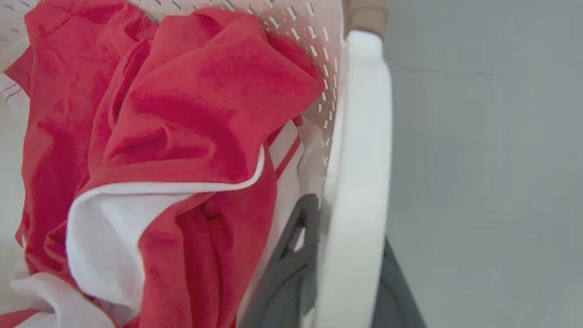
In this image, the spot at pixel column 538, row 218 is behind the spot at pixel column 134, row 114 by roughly 67 mm.
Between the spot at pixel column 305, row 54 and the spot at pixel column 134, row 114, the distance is 74 mm.
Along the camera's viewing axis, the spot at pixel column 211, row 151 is 147 mm out.
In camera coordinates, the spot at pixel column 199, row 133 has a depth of 148 mm.
